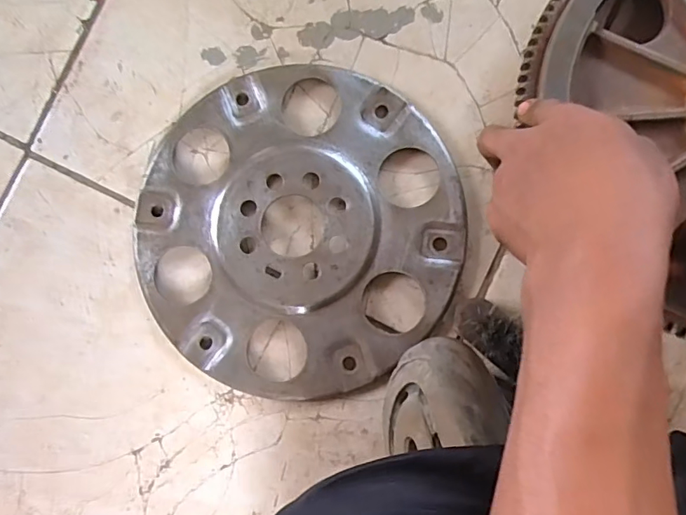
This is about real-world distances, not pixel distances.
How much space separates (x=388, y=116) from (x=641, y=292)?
255 millimetres

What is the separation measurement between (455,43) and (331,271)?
0.686 feet

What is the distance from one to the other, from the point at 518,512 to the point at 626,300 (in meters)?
0.09

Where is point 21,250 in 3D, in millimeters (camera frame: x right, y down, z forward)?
(-268, -6, 428)

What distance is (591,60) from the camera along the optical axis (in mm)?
363

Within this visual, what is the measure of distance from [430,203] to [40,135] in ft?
1.10

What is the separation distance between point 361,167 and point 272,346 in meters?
0.16

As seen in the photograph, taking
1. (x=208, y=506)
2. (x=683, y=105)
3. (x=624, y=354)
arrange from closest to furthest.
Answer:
(x=624, y=354) < (x=683, y=105) < (x=208, y=506)

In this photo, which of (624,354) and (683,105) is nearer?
(624,354)

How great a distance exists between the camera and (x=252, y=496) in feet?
1.32

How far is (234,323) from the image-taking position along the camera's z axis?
1.323ft

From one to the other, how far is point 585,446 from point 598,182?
11.5cm

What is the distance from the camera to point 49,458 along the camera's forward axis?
420 millimetres

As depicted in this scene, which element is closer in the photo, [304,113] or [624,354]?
[624,354]

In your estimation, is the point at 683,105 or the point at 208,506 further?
the point at 208,506

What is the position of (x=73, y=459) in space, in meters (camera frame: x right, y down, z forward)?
(-0.221, 0.166, 0.420)

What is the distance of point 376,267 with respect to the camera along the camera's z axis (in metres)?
0.40

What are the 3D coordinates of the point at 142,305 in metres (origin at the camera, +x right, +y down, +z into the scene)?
(-0.163, 0.039, 0.416)

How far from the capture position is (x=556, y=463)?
188 mm

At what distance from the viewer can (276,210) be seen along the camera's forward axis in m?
0.41

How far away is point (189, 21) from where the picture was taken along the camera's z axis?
43.2 cm

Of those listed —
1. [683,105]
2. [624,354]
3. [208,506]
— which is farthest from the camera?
[208,506]

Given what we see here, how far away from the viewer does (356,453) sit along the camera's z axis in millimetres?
399
